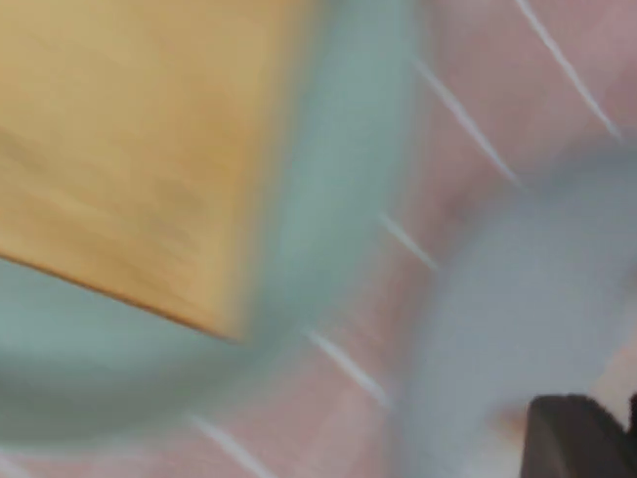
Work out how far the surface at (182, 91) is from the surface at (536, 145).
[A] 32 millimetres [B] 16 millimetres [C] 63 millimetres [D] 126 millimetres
[D]

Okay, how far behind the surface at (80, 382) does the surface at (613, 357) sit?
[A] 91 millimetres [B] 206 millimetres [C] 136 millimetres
[A]

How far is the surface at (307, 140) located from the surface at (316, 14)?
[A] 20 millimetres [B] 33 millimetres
[B]

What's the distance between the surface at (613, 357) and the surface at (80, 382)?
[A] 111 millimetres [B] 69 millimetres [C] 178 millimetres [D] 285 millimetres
[C]

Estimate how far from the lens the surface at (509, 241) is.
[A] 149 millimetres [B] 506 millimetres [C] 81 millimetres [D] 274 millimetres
[D]

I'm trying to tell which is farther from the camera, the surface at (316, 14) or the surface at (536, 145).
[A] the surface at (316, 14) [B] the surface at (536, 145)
[B]

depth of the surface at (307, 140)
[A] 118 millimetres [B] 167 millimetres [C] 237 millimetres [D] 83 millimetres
[C]

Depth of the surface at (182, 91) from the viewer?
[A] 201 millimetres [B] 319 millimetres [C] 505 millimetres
[A]

